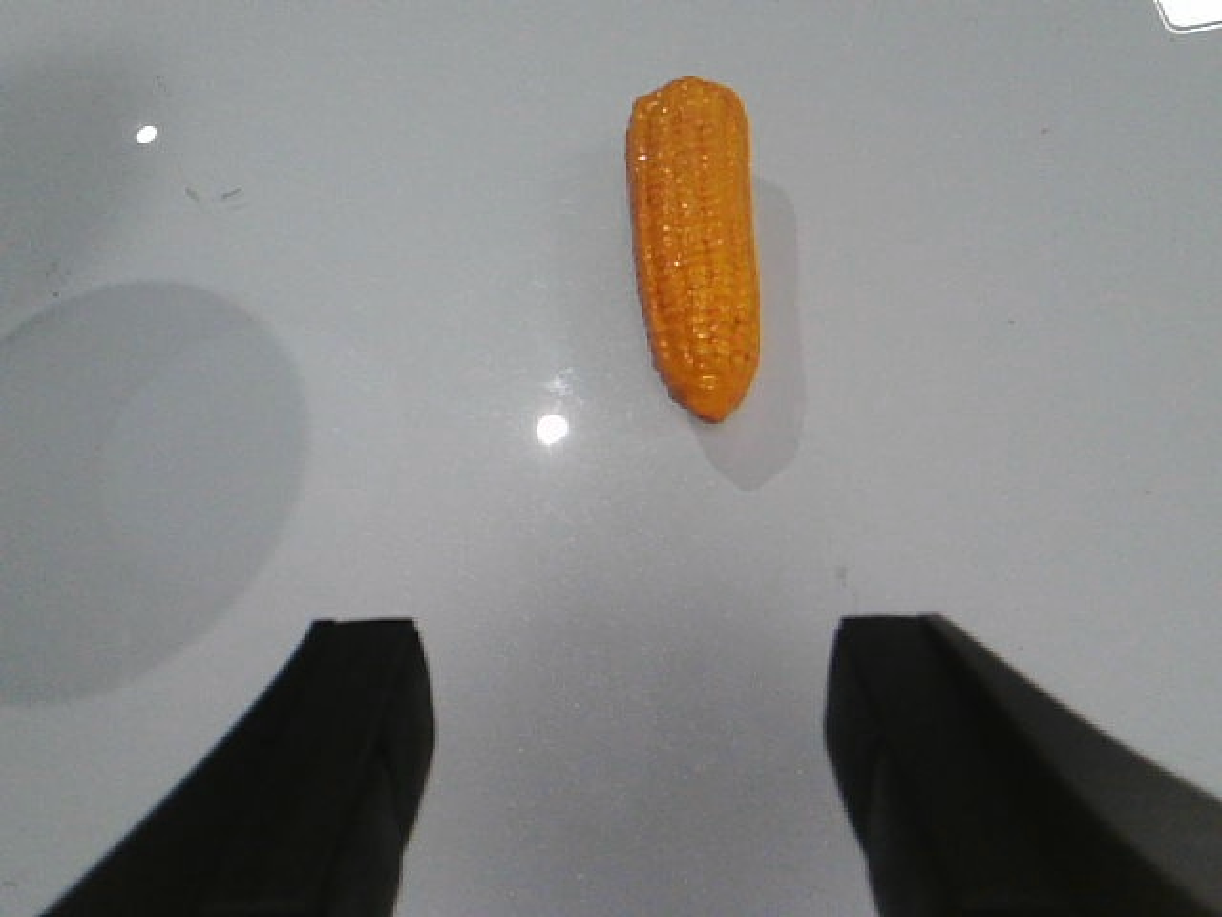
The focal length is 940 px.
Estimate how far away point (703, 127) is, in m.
0.334
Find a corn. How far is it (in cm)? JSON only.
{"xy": [690, 144], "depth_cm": 33.1}
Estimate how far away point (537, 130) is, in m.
0.414
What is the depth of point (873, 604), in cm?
28.6
